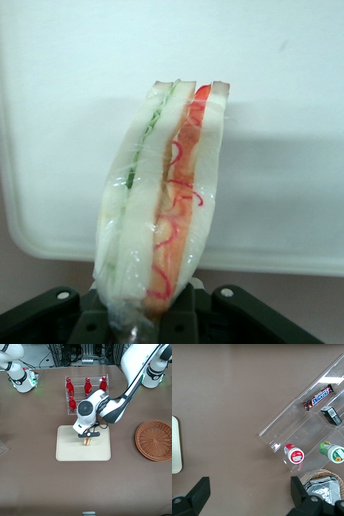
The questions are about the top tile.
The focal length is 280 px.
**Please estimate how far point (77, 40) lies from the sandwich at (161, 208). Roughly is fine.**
approximately 19 cm

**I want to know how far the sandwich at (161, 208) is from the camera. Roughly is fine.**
approximately 11 cm

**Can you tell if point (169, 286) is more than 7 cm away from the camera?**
yes

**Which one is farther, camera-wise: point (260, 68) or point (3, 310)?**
point (3, 310)

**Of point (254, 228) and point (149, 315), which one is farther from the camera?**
point (254, 228)

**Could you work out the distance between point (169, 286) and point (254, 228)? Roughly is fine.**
approximately 19 cm

